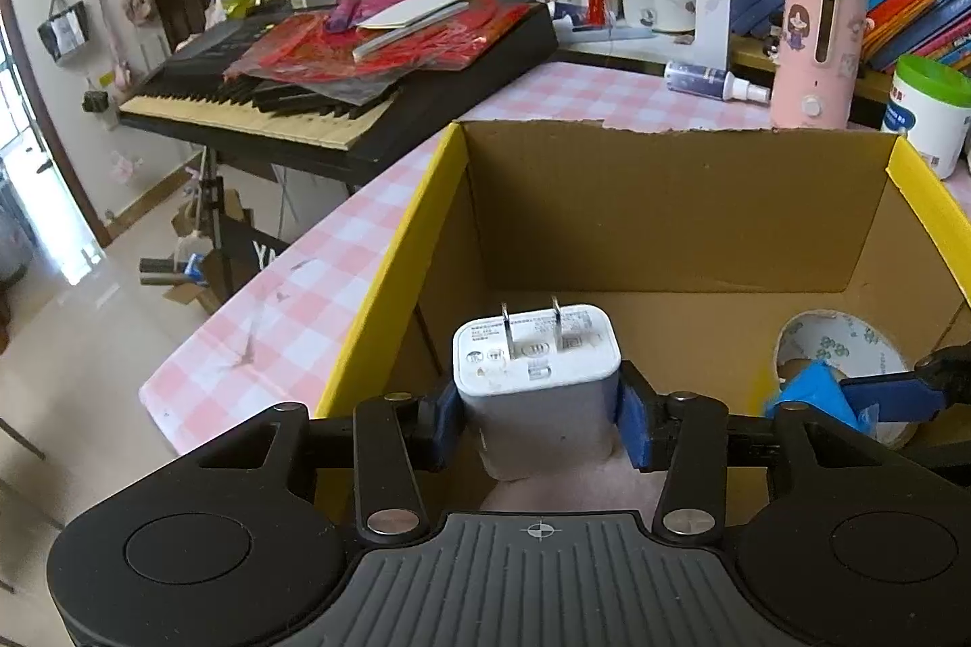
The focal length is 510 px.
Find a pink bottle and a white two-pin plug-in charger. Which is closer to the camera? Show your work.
Pink bottle: pixel (824, 15), depth ≈ 36.5 cm
White two-pin plug-in charger: pixel (535, 376), depth ≈ 12.0 cm
Depths: 12.0 < 36.5
Answer: white two-pin plug-in charger
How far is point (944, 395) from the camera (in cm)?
12.0
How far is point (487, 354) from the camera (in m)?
0.125
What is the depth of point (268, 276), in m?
0.346
